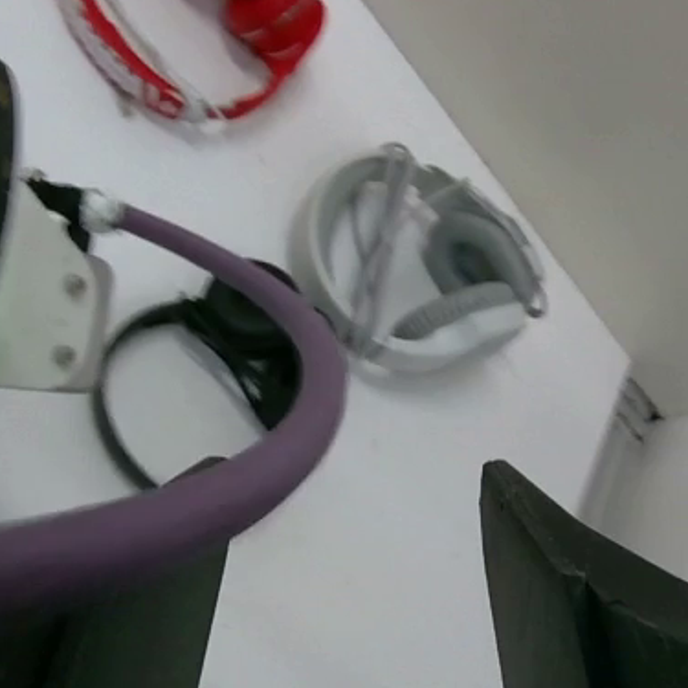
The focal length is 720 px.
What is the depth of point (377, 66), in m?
0.700
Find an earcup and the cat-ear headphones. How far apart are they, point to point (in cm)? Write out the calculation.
Earcup: at (424, 321), depth ≈ 56.6 cm
Cat-ear headphones: at (481, 259), depth ≈ 62.9 cm
Offset in the image plane ≈ 8.0 cm
Depth offset = 62.9 − 56.6 = 6.3 cm
Straight-line distance = √(offset in the image plane² + depth offset²) = √(8.0² + 6.3²) = 10.2 cm
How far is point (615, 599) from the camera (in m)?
0.077
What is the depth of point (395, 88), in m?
0.709
